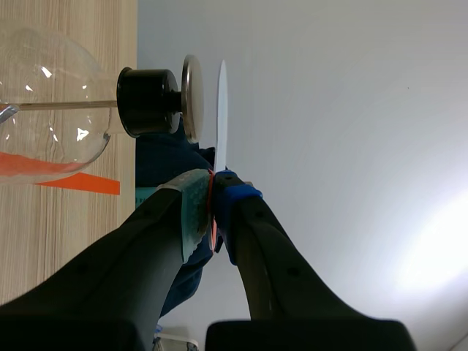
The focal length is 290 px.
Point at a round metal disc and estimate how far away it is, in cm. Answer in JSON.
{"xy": [192, 83], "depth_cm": 14.8}
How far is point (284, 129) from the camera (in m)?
1.029
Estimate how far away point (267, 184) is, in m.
1.173
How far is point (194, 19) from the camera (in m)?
0.831
